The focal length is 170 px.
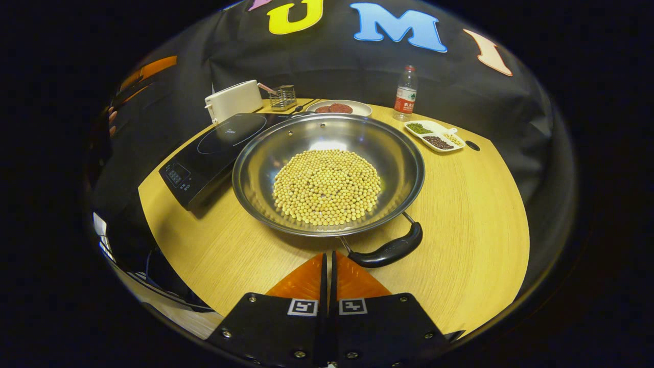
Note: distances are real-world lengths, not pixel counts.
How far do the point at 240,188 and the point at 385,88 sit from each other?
0.605 meters

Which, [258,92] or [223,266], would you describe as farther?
[258,92]

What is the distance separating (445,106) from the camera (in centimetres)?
40.5

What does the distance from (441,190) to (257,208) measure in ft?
0.964

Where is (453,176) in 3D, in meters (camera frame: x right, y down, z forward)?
(0.261, -0.027, 0.266)

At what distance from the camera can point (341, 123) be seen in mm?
281

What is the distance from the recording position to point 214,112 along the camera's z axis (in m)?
0.411

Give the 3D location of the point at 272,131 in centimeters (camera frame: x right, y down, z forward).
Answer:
(-9.7, -11.1, 25.7)

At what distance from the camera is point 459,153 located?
31.8cm

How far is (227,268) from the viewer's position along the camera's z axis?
0.160 meters

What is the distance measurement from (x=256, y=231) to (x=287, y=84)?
28.90 inches

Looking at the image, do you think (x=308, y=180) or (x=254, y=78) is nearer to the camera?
(x=308, y=180)

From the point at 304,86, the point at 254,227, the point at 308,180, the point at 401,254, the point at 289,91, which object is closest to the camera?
the point at 401,254

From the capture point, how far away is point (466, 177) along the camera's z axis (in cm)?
26.2

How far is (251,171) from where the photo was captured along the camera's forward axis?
0.217 meters

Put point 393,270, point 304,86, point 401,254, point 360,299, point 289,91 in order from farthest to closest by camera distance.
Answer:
point 304,86
point 289,91
point 393,270
point 401,254
point 360,299

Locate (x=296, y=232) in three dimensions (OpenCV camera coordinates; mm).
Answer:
(-27, 42, 131)

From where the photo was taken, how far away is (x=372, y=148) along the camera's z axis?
0.871ft

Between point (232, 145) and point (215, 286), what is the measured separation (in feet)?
0.944

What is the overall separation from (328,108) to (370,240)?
456 millimetres

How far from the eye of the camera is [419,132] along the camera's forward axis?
0.373 meters

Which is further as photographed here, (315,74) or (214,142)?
(315,74)

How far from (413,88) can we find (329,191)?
434mm
